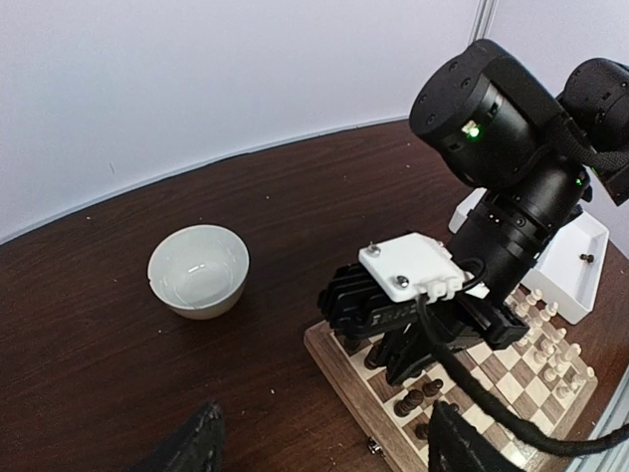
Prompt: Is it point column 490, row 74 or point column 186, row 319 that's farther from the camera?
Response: point column 186, row 319

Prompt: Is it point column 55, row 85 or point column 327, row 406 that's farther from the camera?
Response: point column 55, row 85

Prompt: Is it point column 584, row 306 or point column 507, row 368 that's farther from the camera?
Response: point column 584, row 306

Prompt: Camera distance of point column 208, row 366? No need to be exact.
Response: 13 inches

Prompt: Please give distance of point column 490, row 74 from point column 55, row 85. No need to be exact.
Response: 22 inches

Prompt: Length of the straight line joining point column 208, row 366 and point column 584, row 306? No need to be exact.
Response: 21 inches

